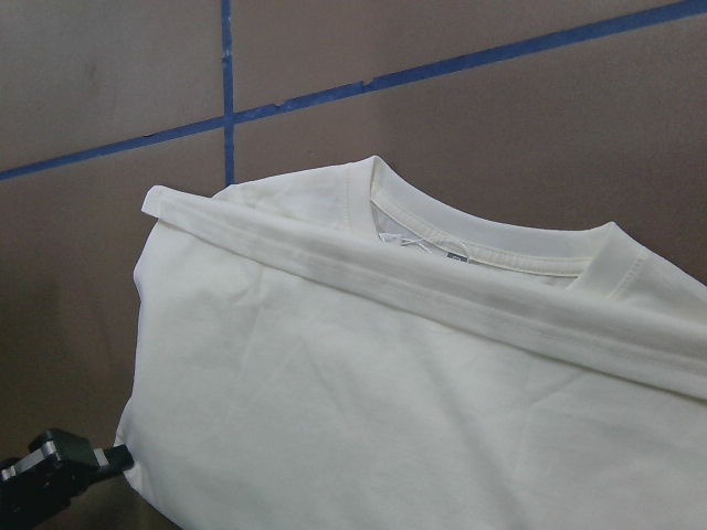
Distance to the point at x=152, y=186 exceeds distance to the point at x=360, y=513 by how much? 11.0 centimeters behind.
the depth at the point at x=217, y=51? It's about 45.1 centimeters away.
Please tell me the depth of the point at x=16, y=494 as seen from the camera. 35.2 centimeters, roughly.
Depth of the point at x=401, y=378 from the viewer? Approximately 35.5 centimeters.
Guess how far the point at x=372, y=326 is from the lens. About 36.6 centimeters from the camera.
